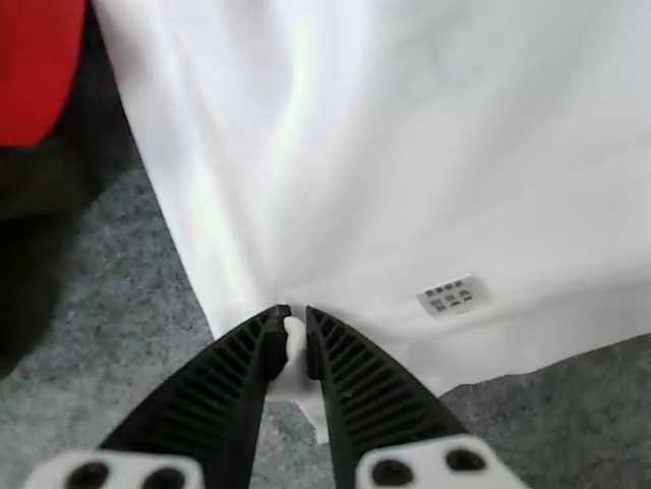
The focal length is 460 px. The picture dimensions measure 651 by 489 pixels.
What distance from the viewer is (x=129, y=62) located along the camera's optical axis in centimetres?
12.1

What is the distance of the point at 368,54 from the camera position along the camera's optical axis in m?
0.12

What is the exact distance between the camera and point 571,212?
0.12 metres

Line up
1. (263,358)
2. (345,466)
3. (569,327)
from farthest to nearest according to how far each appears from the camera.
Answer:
1. (569,327)
2. (263,358)
3. (345,466)

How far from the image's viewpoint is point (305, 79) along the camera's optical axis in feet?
0.38

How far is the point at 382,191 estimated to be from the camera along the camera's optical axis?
123mm

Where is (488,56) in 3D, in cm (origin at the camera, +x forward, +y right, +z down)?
(11.6, 4.3, -4.6)

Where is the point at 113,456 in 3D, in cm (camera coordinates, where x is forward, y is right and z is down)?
(7.4, -3.2, 3.5)

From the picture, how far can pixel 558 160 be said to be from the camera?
0.12m

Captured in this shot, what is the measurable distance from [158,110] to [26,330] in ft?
0.25

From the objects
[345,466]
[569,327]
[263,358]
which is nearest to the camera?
[345,466]

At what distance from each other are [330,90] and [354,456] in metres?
0.08

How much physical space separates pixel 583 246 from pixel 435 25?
0.223 ft

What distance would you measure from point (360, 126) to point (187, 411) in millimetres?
77

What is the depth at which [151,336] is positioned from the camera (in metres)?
0.14

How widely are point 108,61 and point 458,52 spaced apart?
0.09 m

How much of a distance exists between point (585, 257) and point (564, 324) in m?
0.02

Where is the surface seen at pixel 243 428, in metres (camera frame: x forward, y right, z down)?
(0.089, -0.014, 0.036)

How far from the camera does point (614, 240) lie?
0.395 ft

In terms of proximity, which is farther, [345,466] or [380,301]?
[380,301]

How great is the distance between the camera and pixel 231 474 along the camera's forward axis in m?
0.08

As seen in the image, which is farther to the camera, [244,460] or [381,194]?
[381,194]

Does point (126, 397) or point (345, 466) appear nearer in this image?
point (345, 466)
